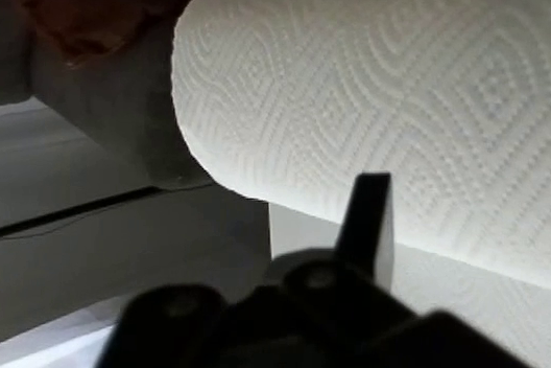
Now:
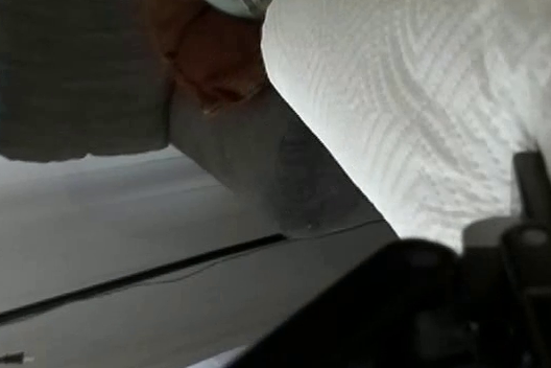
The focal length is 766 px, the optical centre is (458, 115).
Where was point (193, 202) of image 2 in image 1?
[57, 155]
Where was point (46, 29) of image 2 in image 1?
out of view
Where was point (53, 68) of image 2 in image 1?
out of view
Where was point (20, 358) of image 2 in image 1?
out of view
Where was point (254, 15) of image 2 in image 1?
out of view
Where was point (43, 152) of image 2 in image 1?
out of view
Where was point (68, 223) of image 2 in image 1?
out of view
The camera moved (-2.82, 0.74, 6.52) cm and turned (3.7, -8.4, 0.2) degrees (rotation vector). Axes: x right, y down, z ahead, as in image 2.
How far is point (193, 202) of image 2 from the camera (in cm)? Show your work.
Same point in image 1: (57, 155)
Lens distortion: small
Corrected for the turn = (57, 155) rotated by (-3.7, 8.4, -0.2) degrees = (189, 202)
Parallax in x = 189 - 193 = -4 px, too small to triangulate
Depth by eye ≈ 188.0 cm
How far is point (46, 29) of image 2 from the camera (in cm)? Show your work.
Same point in image 1: out of view, so can't triangulate
Depth by eye ≈ 140.1 cm
